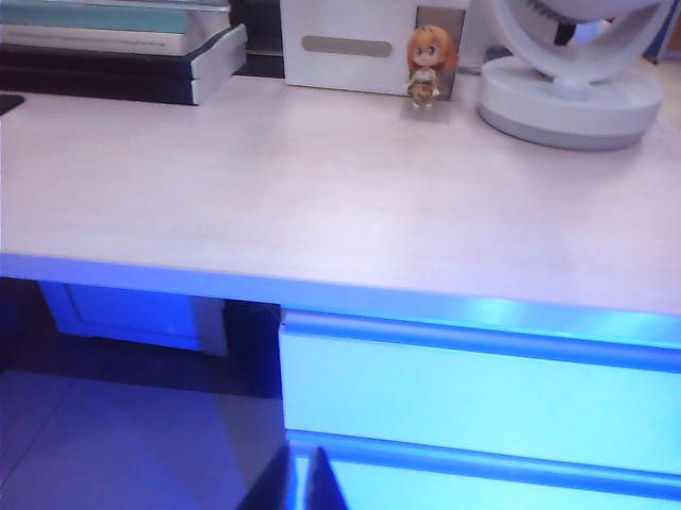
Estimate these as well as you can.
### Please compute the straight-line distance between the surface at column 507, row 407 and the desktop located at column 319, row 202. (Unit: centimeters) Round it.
23 centimeters

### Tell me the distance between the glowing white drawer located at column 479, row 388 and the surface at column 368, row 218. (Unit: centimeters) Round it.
16 centimeters

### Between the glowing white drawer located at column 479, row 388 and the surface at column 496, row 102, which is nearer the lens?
the glowing white drawer located at column 479, row 388

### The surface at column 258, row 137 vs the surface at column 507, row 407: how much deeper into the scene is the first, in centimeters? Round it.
13 centimeters

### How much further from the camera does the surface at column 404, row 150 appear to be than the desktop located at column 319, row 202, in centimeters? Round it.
9 centimeters

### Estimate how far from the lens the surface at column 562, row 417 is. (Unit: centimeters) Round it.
40 centimeters

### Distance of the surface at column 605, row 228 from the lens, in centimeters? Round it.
40 centimeters

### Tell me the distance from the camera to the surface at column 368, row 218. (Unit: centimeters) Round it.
40 centimeters

